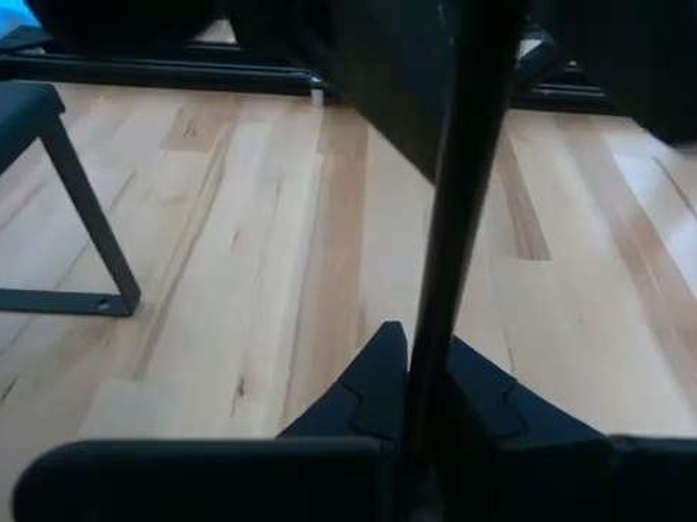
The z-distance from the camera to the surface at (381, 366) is 8 cm.
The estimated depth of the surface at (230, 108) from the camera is 48 cm.
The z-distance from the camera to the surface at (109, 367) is 27 cm.
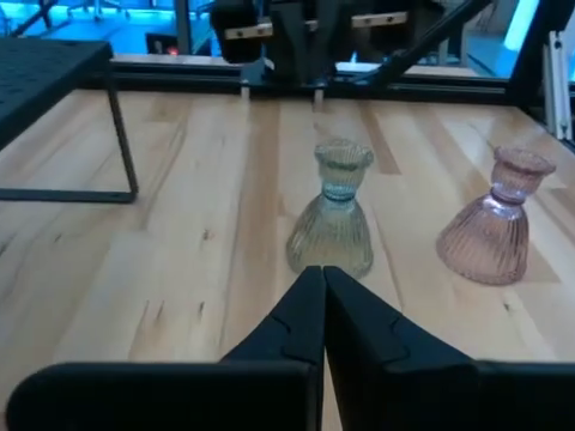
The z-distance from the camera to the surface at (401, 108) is 59 cm.
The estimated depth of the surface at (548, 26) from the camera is 54 cm.
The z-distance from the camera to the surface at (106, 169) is 42 cm.
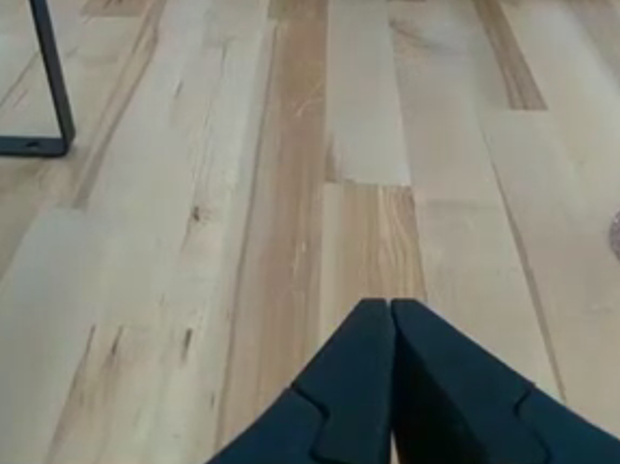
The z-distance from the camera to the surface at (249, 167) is 37 cm.
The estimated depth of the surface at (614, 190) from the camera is 36 cm.
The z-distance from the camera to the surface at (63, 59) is 46 cm.
